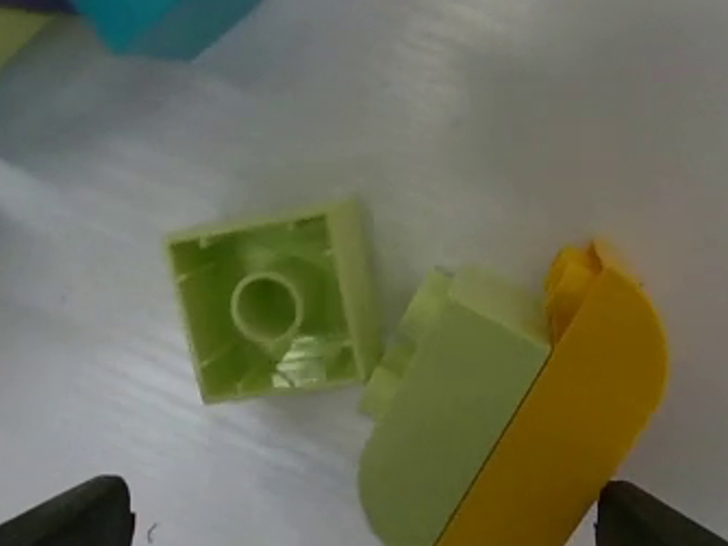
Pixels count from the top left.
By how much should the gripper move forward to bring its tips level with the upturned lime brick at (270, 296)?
3.0 cm

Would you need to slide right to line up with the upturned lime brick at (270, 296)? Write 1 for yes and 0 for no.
0

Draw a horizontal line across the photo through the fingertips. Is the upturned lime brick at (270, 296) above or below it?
above

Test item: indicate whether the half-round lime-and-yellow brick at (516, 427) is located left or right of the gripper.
right

